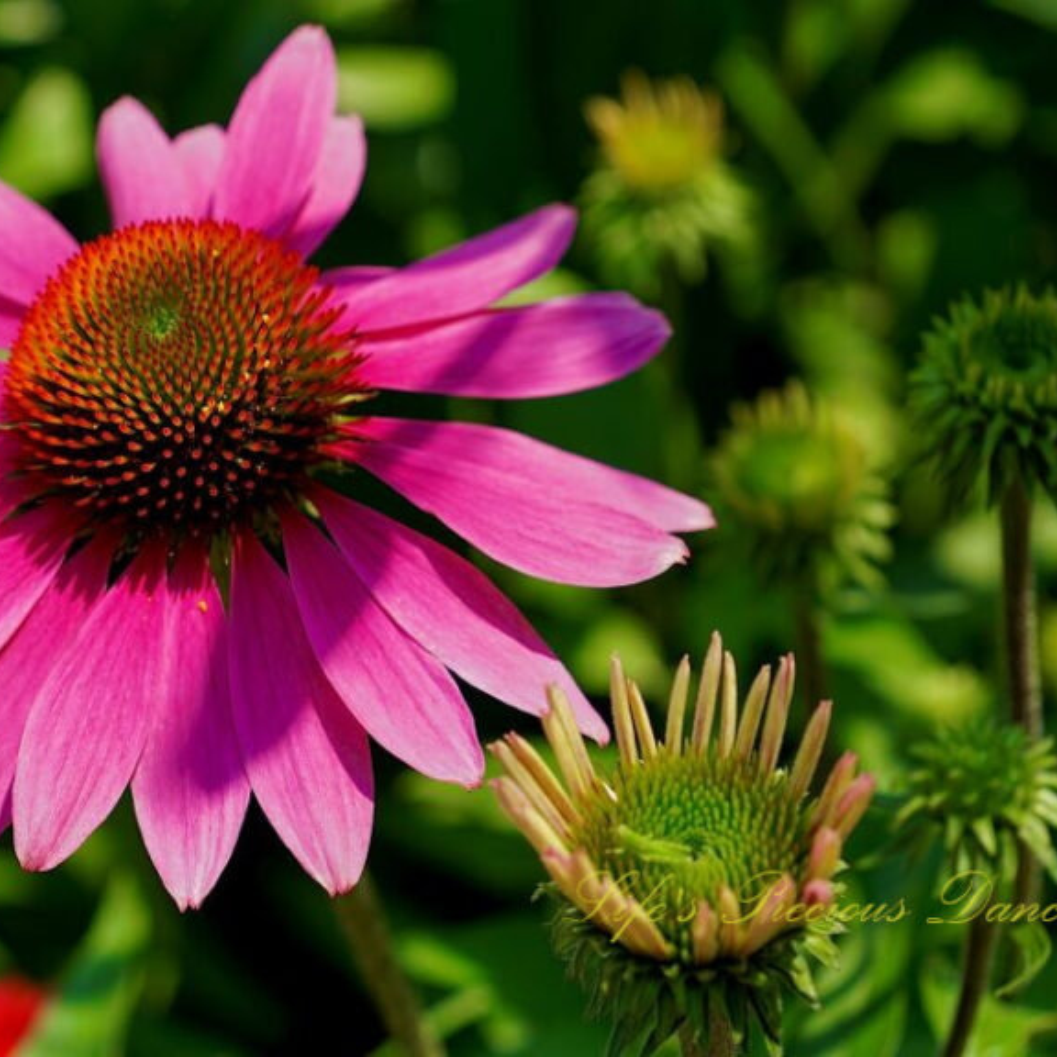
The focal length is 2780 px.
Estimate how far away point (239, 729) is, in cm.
28.3
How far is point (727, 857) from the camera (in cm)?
25.2
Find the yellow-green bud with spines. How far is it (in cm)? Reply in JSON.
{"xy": [1019, 395], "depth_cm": 29.8}
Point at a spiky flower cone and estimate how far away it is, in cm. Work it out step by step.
Position in the image: (690, 856)
Edges: (683, 661), (701, 1052)
Size in the image = √((701 − 683)² + (1052 − 661)²) = 391 px
Actual size ≈ 3.6 cm
Distance from the camera = focal length × actual size ÷ size in the image = 2780 × 3.6 ÷ 391 = 25.6 cm
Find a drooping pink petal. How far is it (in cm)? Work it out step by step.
Position in the image: (193, 747)
Edges: (189, 909), (200, 547)
Size in the image = √((200 − 189)² + (909 − 547)²) = 362 px
Actual size ≈ 3.6 cm
Distance from the camera = focal length × actual size ÷ size in the image = 2780 × 3.6 ÷ 362 = 27.6 cm
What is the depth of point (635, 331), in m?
0.305
